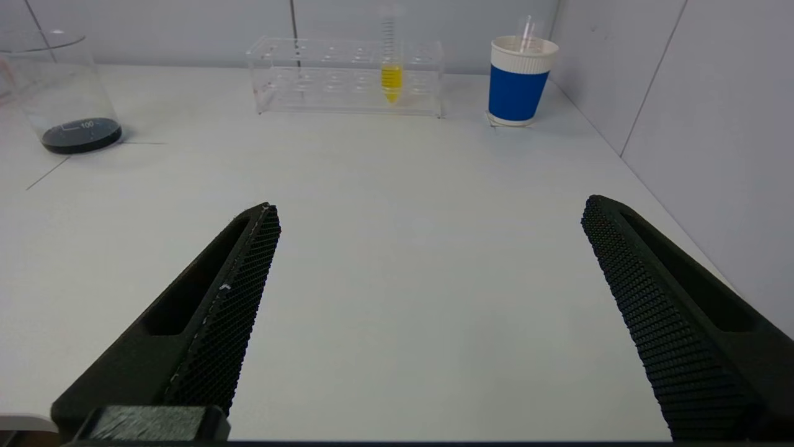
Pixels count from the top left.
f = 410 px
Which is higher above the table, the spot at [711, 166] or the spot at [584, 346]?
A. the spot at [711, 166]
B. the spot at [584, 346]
A
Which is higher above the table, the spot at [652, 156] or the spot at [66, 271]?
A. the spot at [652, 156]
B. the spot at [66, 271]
A
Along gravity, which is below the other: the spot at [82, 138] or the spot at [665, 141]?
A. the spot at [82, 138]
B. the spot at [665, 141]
A
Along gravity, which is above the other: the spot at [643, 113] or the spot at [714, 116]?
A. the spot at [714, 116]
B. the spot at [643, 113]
A
